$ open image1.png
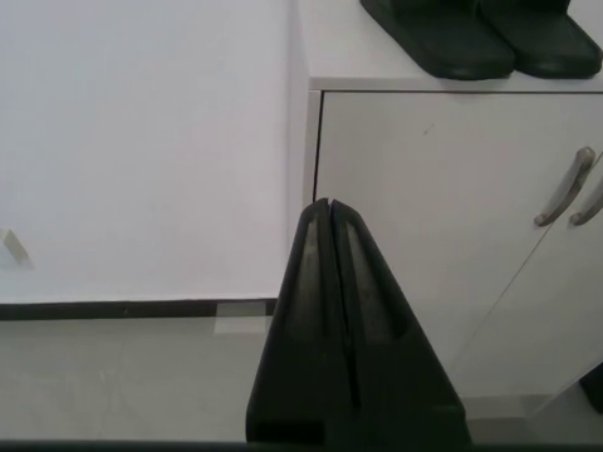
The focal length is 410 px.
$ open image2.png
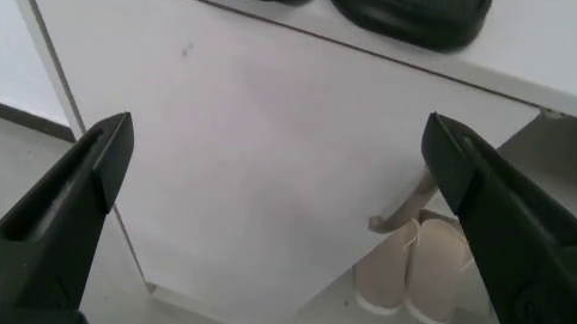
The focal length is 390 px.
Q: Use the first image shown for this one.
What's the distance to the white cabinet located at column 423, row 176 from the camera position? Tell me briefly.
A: 12.8 inches from the camera.
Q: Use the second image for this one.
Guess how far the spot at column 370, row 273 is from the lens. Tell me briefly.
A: 21.2 inches, roughly.
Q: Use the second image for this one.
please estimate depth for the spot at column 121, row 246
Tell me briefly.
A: 31.8 inches, roughly.
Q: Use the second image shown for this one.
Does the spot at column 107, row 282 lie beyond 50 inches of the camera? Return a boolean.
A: False
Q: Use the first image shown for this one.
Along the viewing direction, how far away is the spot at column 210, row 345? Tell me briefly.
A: The camera is 34.5 inches from the spot at column 210, row 345.
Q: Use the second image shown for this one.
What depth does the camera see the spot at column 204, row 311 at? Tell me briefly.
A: 29.8 inches, roughly.
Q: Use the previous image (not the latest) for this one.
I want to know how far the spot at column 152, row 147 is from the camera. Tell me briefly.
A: The camera is 23.6 inches from the spot at column 152, row 147.
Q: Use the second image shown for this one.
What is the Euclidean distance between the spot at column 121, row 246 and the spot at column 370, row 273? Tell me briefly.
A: Roughly 21.1 inches in a straight line.
